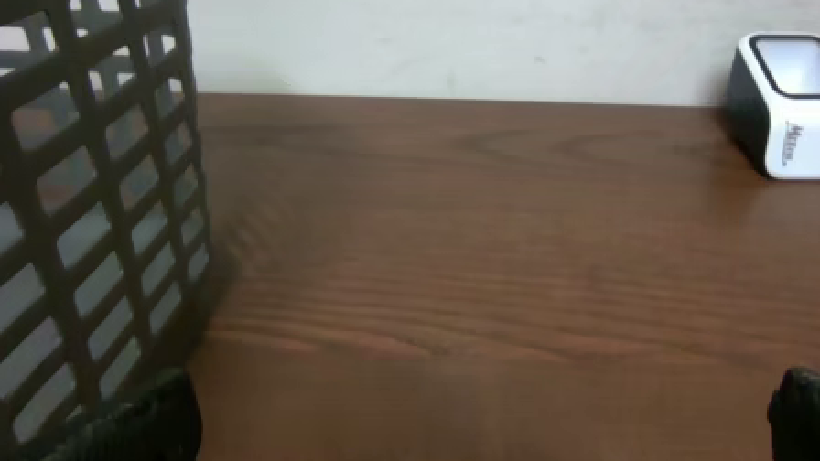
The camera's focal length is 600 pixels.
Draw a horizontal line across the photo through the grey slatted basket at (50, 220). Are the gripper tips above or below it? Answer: In the photo, the gripper tips are below the grey slatted basket at (50, 220).
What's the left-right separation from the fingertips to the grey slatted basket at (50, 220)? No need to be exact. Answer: That's 14 centimetres to the left.
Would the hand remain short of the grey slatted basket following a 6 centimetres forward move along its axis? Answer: yes
